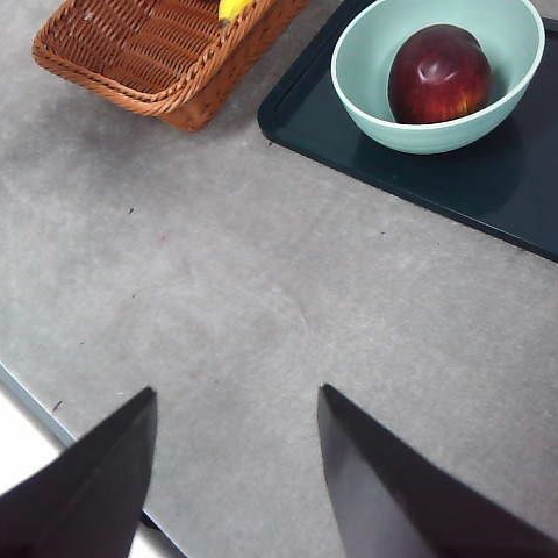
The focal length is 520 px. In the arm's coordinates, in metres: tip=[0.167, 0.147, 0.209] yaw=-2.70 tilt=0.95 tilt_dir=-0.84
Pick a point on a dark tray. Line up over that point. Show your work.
Dark tray: at (503, 185)
Going straight down, the gripper lands at: (364, 504)
Error right in the picture ≈ 0.106 m
Error up in the picture ≈ 0.177 m
Picture right, in the arm's axes = (cos(yaw), sin(yaw)) = (cos(-2.70), sin(-2.70)) = (-0.904, -0.427)
Picture up, in the arm's axes = (-sin(yaw), cos(yaw)) = (0.427, -0.904)
Move = error right × picture right + error up × picture up = 0.106 × (-0.904, -0.427) + 0.177 × (0.427, -0.904) = (-0.020, -0.205) m
Target = tip + move = (0.167, 0.147) + (-0.020, -0.205) = (0.147, -0.058) m
Length of the move = √((-0.020)² + (-0.205)²) = 0.206 m
Lined up already (within 0.02 m)? 0.206 ≥ 0.02, so no
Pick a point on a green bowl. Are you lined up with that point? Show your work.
Green bowl: at (364, 71)
Going straight down, the gripper lands at: (364, 504)
Error right in the picture ≈ 0.038 m
Error up in the picture ≈ 0.267 m
Picture right, in the arm's axes = (cos(yaw), sin(yaw)) = (cos(-2.70), sin(-2.70)) = (-0.904, -0.427)
Picture up, in the arm's axes = (-sin(yaw), cos(yaw)) = (0.427, -0.904)
Move = error right × picture right + error up × picture up = 0.038 × (-0.904, -0.427) + 0.267 × (0.427, -0.904) = (0.080, -0.258) m
Target = tip + move = (0.167, 0.147) + (0.080, -0.258) = (0.247, -0.111) m
Length of the move = √(0.080² + (-0.258)²) = 0.270 m
Lined up (within 0.02 m)? 0.270 ≥ 0.02, so no
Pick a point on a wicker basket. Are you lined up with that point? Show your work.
Wicker basket: at (163, 54)
Going straight down, the gripper lands at: (364, 504)
Error right in the picture ≈ -0.132 m
Error up in the picture ≈ 0.378 m
Picture right, in the arm's axes = (cos(yaw), sin(yaw)) = (cos(-2.70), sin(-2.70)) = (-0.904, -0.427)
Picture up, in the arm's axes = (-sin(yaw), cos(yaw)) = (0.427, -0.904)
Move = error right × picture right + error up × picture up = -0.132 × (-0.904, -0.427) + 0.378 × (0.427, -0.904) = (0.281, -0.285) m
Target = tip + move = (0.167, 0.147) + (0.281, -0.285) = (0.448, -0.138) m
Length of the move = √(0.281² + (-0.285)²) = 0.400 m
Lined up (within 0.02 m)? 0.400 ≥ 0.02, so no
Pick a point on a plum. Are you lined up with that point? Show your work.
Plum: at (440, 73)
Going straight down, the gripper lands at: (364, 504)
Error right in the picture ≈ 0.078 m
Error up in the picture ≈ 0.220 m
Picture right, in the arm's axes = (cos(yaw), sin(yaw)) = (cos(-2.70), sin(-2.70)) = (-0.904, -0.427)
Picture up, in the arm's axes = (-sin(yaw), cos(yaw)) = (0.427, -0.904)
Move = error right × picture right + error up × picture up = 0.078 × (-0.904, -0.427) + 0.220 × (0.427, -0.904) = (0.023, -0.232) m
Target = tip + move = (0.167, 0.147) + (0.023, -0.232) = (0.190, -0.085) m
Length of the move = √(0.023² + (-0.232)²) = 0.233 m
Lined up (within 0.02 m)? 0.233 ≥ 0.02, so no
